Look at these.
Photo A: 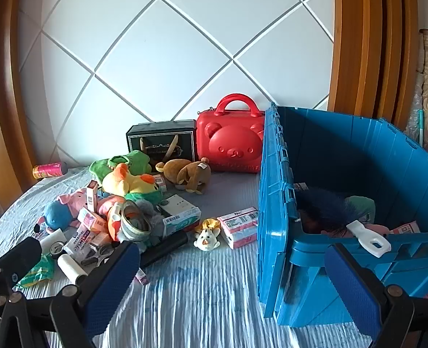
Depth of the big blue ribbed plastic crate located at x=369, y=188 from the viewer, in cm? About 60.6 cm
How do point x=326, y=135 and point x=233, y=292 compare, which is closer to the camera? Point x=233, y=292
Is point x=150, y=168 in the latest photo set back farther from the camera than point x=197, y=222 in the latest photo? Yes
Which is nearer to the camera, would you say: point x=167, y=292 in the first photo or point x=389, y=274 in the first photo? Point x=389, y=274 in the first photo
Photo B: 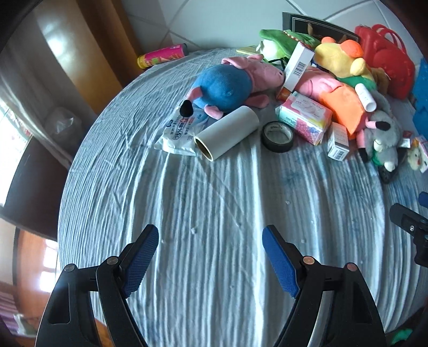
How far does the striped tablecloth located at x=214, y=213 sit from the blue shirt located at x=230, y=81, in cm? About 20.8 cm
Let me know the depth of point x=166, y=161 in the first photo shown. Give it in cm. About 85.5 cm
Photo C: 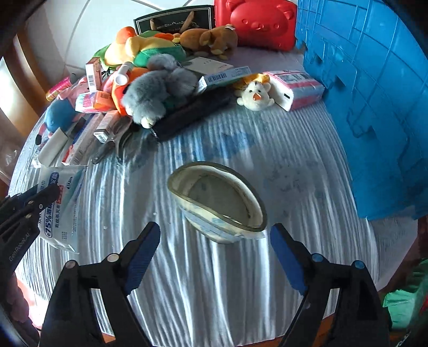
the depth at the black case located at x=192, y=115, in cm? About 24.9 cm
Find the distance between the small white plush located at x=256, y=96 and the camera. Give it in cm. About 24.4 cm
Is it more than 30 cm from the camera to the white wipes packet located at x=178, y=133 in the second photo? No
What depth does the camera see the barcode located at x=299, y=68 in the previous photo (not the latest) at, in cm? About 21.1 cm
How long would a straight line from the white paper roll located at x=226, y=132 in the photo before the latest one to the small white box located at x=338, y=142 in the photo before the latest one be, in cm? About 18.0 cm
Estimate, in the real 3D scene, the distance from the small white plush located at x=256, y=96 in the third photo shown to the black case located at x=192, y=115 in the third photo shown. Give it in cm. About 11.0 cm
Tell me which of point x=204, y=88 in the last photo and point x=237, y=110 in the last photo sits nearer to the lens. Point x=204, y=88 in the last photo
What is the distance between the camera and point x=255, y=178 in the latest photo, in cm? About 21.4 cm
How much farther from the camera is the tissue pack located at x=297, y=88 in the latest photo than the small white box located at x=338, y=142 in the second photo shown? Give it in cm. 4.0 cm
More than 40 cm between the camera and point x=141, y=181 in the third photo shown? No
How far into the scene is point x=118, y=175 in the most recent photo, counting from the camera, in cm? About 22.6 cm
